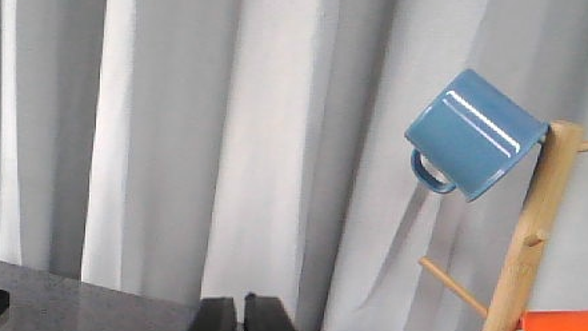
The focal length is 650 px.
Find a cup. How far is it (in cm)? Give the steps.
Position in the image: (471, 134)
Edge pixels: (433, 101), (504, 173)
Span in the image = √((504 - 433)² + (173 - 101)²) = 101 px
Actual span ≈ 6.6 cm
Depth = focal length × actual span / span in the image = 650 × 6.6 / 101 = 42.5 cm
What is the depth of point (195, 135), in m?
0.668
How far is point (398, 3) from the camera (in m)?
0.570
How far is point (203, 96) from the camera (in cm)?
65.4
